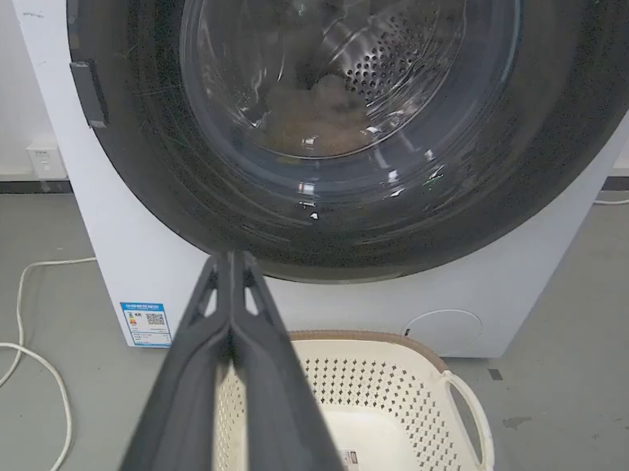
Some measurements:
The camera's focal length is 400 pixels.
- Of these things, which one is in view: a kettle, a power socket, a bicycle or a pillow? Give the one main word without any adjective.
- Socket
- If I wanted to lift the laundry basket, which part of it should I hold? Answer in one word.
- Handle
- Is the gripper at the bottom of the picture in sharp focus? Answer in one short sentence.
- No, the gripper looks blurry, especially toward the bottom edge.
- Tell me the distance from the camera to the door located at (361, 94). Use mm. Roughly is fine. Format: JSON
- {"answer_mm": 449}
